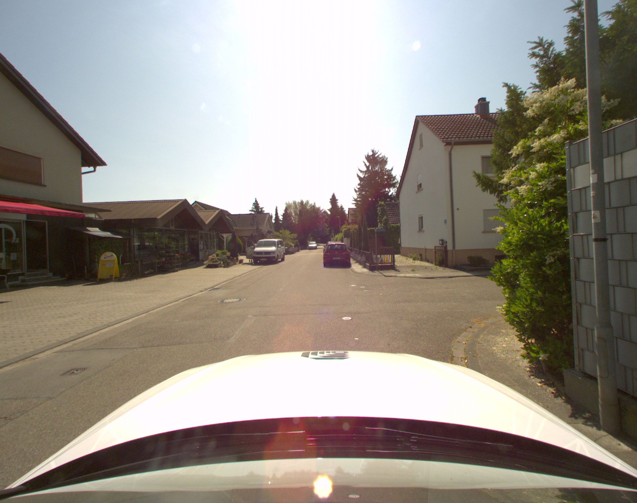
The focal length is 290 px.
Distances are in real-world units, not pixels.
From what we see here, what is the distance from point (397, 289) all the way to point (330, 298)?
2.40m

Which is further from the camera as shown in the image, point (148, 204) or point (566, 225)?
point (148, 204)

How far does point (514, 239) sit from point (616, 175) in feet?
4.02

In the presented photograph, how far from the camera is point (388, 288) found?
9330 millimetres

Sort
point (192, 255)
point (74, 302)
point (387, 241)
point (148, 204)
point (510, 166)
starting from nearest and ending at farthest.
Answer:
point (510, 166) < point (74, 302) < point (148, 204) < point (192, 255) < point (387, 241)

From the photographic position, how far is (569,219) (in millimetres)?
2635

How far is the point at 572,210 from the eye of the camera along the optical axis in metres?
2.56

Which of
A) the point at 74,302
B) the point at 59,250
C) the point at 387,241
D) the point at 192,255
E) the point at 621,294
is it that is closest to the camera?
the point at 621,294

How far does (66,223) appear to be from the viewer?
47.5 ft

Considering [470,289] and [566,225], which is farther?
[470,289]

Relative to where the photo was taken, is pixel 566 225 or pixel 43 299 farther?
pixel 43 299

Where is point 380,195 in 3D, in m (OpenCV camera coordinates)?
(12.20, -10.93, 55.96)

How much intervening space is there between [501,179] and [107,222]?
19302 mm

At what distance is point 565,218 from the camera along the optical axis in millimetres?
2661

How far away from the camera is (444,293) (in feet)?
27.0

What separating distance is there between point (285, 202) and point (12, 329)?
64.0 m

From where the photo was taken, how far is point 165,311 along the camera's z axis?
7458 millimetres

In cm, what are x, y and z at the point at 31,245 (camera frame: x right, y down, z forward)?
(-1322, -30, 1346)

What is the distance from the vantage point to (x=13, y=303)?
8982 mm

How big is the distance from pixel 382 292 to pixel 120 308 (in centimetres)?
733

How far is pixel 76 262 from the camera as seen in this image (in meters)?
15.0

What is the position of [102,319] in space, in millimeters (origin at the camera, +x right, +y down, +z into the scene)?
(-4933, 1534, 6728)

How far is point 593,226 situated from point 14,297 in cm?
1485
